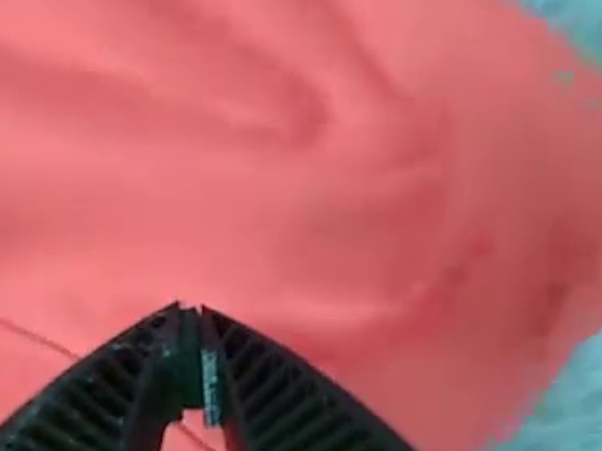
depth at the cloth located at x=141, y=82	14.6 cm.
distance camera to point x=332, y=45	14.5 cm.
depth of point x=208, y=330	12.2 cm.
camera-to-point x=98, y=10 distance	14.0 cm.
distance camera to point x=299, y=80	14.7 cm.
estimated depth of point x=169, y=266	16.3 cm.
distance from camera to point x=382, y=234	16.2 cm.
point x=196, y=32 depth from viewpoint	14.2 cm.
